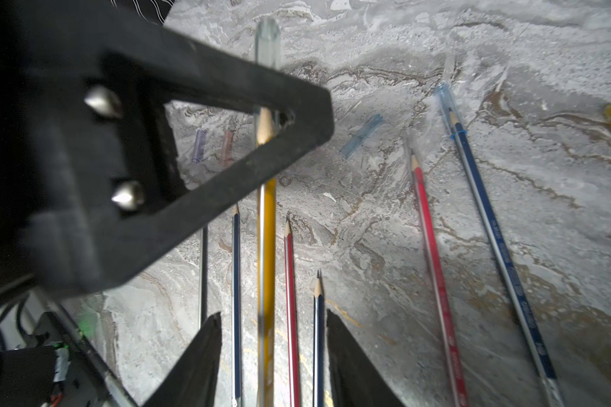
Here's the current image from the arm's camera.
[INFO] fingertips → the blue pencil @ (514, 287) (cm): 14.7
